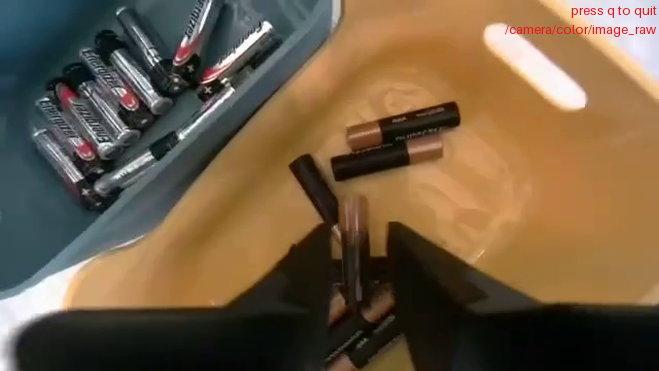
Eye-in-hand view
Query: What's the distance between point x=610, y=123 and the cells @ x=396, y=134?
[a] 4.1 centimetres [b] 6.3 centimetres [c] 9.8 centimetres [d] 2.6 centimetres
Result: b
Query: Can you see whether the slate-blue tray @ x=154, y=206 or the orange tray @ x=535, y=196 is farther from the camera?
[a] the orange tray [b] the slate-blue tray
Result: a
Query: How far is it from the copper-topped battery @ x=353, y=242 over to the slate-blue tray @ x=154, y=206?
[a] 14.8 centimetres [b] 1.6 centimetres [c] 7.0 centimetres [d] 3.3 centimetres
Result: c
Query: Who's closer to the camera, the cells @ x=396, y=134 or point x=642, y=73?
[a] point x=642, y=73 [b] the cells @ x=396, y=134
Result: a
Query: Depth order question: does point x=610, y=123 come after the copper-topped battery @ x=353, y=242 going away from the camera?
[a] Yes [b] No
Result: b
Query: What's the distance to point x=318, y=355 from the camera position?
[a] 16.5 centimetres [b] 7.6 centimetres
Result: b
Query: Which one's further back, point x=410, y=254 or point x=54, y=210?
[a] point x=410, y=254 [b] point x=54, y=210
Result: b
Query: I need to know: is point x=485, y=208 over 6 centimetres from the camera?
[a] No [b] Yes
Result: b
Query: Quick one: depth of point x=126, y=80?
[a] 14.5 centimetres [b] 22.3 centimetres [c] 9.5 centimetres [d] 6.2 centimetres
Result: a
